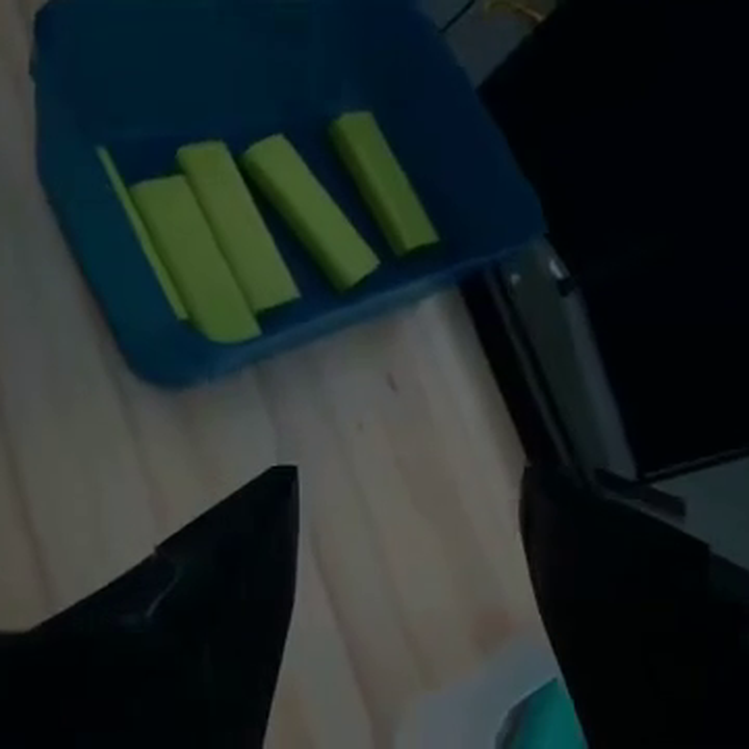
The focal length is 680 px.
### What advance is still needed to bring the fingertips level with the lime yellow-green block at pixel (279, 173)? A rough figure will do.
215 mm.

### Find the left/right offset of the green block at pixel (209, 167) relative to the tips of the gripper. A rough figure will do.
68 mm left.

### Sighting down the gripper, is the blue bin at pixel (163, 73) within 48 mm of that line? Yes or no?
No.

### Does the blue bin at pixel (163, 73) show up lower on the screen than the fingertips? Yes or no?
No.

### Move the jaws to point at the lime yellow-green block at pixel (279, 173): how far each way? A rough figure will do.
41 mm left, 35 mm up.

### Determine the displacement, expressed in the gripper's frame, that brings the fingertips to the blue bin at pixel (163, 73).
80 mm left, 74 mm up, 180 mm forward.

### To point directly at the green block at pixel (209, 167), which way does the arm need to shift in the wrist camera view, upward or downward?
Up.

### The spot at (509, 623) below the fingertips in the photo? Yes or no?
Yes.

